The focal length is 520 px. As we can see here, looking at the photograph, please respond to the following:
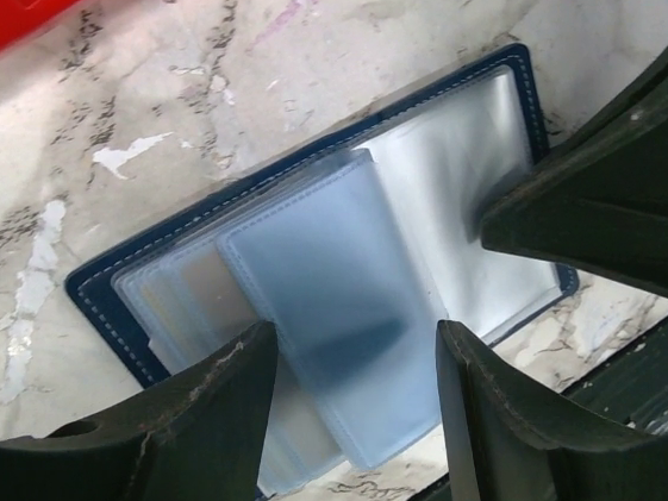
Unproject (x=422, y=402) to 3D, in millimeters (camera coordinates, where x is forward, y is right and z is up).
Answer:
(178, 31, -54)

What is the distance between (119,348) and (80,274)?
0.025 metres

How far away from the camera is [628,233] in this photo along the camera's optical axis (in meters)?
0.146

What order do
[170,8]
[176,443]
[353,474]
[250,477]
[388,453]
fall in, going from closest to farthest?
1. [176,443]
2. [250,477]
3. [170,8]
4. [388,453]
5. [353,474]

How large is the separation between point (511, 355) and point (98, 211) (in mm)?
166

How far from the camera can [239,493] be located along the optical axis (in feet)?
0.352

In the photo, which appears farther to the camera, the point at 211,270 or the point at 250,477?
the point at 211,270

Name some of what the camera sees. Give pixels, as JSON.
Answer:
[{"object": "clear sleeves", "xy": [338, 295]}]

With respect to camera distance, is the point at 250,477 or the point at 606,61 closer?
the point at 250,477

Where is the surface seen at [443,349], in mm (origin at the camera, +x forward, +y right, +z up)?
(129, 28, -25)

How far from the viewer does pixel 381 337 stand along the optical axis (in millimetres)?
167

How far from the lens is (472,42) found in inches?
6.61

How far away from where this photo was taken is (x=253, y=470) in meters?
0.118

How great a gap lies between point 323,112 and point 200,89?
0.036m

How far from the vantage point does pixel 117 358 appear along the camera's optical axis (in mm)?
160

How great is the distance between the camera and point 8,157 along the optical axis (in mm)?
137

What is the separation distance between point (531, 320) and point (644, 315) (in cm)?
7.3

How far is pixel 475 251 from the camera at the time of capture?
19.0cm
